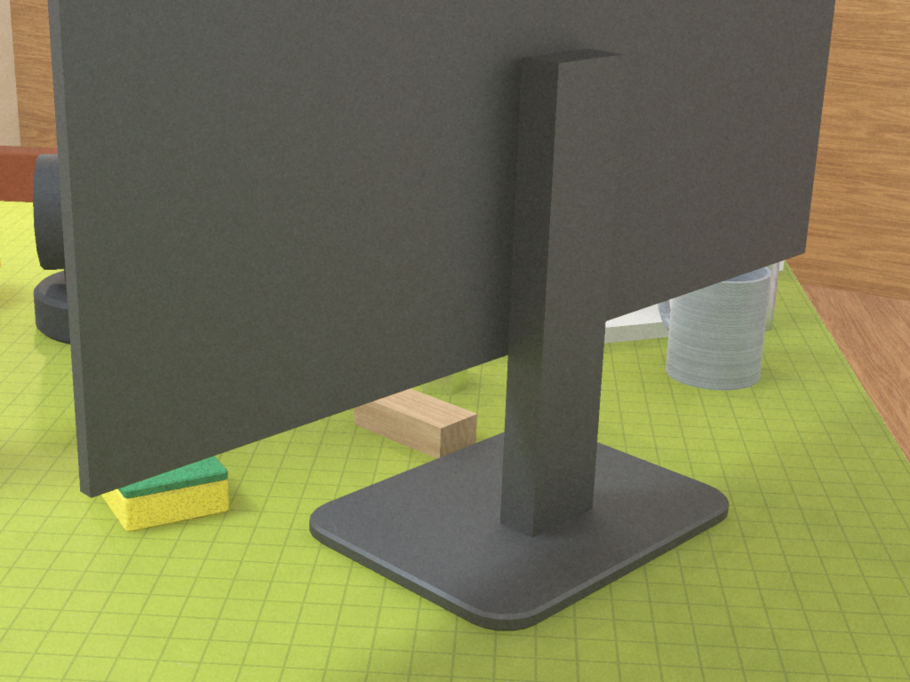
Operator: What depth would a depth sensor at the camera report for the mug at [718, 332]?
Robot: 103.6 centimetres
Operator: What's the distance to the monitor at [420, 247] from the camera position?
Robot: 70.4 centimetres
Operator: The block at [419, 422]: more than 49 centimetres from the lens or not?
Robot: yes
Operator: What is the distance between the camera and the spot at pixel [359, 280]?
Robot: 67.9 centimetres
Operator: distance camera the spot at pixel [514, 566]
Robot: 76.4 centimetres
